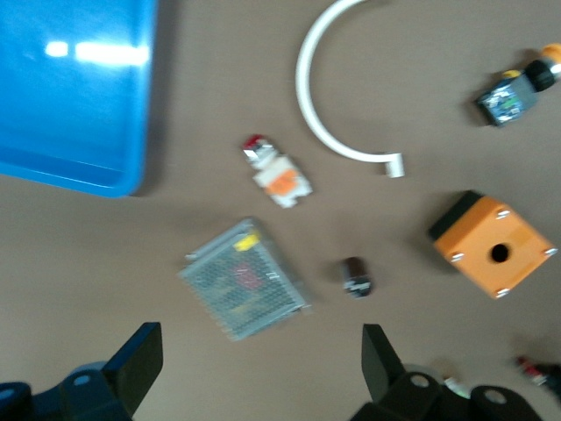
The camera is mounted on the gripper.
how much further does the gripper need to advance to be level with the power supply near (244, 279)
About 21.7 cm.
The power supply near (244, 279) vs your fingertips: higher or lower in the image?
Higher.
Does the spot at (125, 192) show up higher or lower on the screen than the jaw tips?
Higher.
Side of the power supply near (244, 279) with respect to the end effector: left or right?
Left.
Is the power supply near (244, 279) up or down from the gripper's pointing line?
Down.
